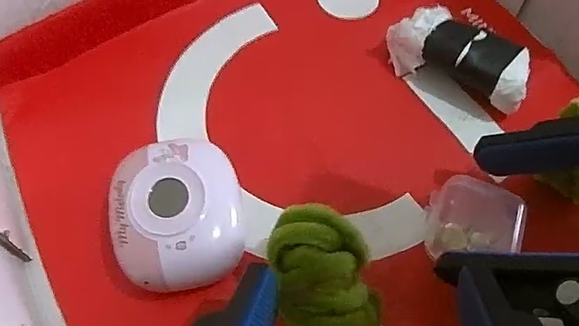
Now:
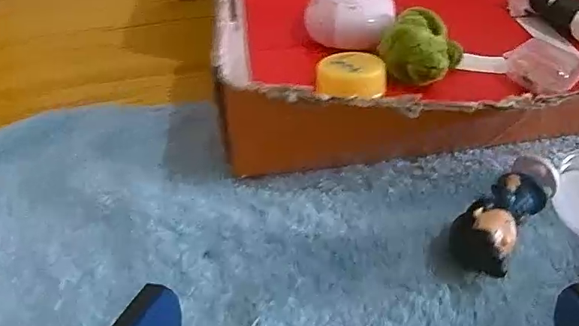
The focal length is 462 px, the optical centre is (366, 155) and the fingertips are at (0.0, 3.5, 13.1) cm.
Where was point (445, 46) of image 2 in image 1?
[367, 297]
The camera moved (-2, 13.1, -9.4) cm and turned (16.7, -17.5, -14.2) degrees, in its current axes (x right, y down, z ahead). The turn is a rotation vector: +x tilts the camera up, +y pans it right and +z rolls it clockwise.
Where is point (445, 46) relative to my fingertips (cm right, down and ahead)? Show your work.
In image 1: (367, 297)
Lens distortion: small
Corrected for the turn = (367, 297) rotated by (-16.7, 17.5, 14.2) degrees = (462, 488)
Parallax in y = 488 - 46 = 442 px
Pixels from centre = 488 - 155 = 333 px
Depth = (focal length * move down - pixels from centre * move ahead) / parallax = (462 * 13.1 - 333 * (-9.4)) / 442 = (6052.2 - (-3130.2)) / 442 = 9182.4 / 442 = 20.8 cm
Right of the camera ≈ 3.7 cm
Down from the camera ≈ -5.0 cm
Offset = (right, down, depth) - fingertips = (3.7, -5.0, 20.8) - (0.0, 3.5, 13.1) = (3.7, -8.5, 7.7) cm
Between the fingers? no
